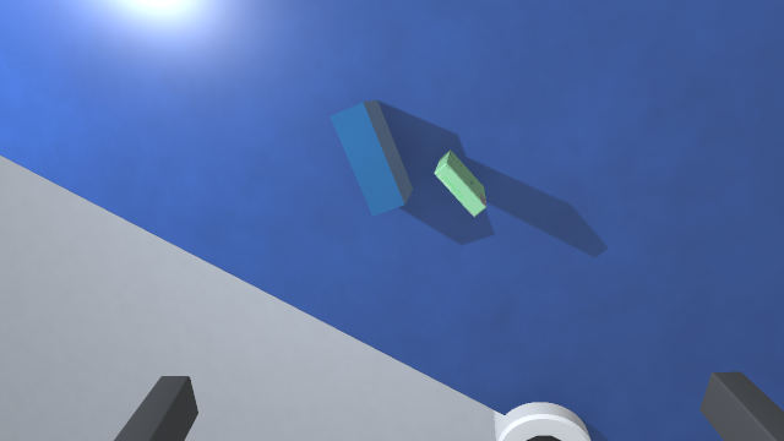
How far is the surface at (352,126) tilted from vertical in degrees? 90
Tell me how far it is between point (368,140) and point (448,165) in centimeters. 7
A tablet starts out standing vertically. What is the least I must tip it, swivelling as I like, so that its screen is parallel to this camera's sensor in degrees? 71
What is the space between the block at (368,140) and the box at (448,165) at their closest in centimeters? 3
